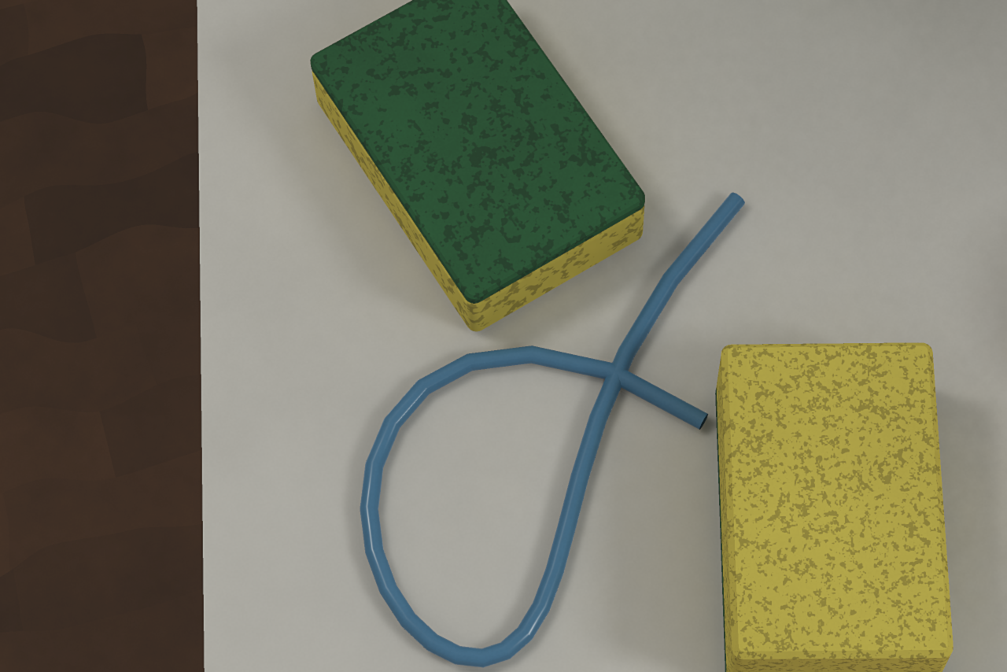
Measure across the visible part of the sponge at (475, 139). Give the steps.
Physical size ~ 11.4 cm
Edges: (390, 12), (568, 279)
Apparent size = sqrt((568 - 390)**2 + (279 - 12)**2) = 321 px
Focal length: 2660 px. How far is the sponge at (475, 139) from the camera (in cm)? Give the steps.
Distance from the camera = focal length * physical size / apparent size = 2660 * 11.4 / 321 = 94.5 cm
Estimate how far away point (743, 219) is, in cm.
93.8
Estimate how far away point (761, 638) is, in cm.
84.0
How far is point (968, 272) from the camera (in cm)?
92.9
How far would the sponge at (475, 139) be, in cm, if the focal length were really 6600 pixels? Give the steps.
Distance from the camera = focal length * physical size / apparent size = 6600 * 11.4 / 321 = 234.4 cm
